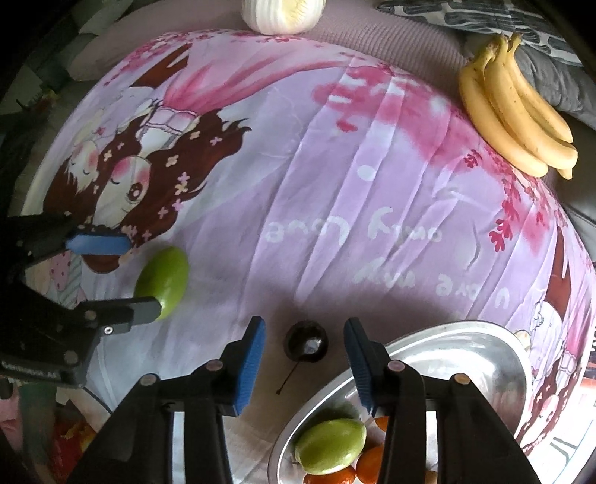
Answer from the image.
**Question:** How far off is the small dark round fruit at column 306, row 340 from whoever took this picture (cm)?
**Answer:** Around 13.1 cm.

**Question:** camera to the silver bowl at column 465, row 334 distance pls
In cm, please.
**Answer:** 11.8 cm, roughly.

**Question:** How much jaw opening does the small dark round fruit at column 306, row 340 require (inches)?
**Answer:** 1.1 in, roughly.

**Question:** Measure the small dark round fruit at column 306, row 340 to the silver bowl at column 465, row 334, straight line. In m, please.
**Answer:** Around 0.107 m.

